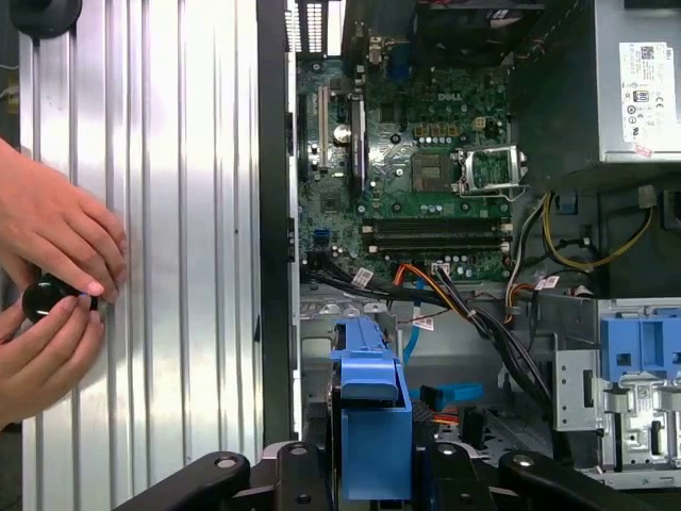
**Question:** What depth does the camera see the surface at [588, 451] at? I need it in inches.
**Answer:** about 12.9 inches

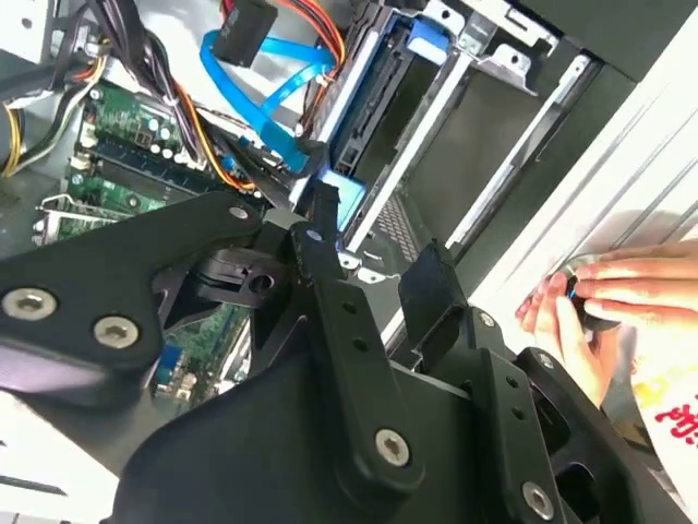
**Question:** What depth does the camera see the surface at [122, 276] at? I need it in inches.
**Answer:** about 2.8 inches

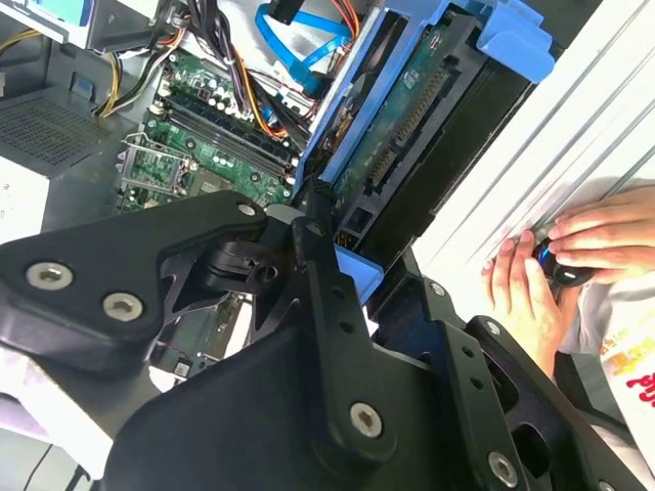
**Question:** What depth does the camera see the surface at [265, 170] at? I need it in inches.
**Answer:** about 17.1 inches

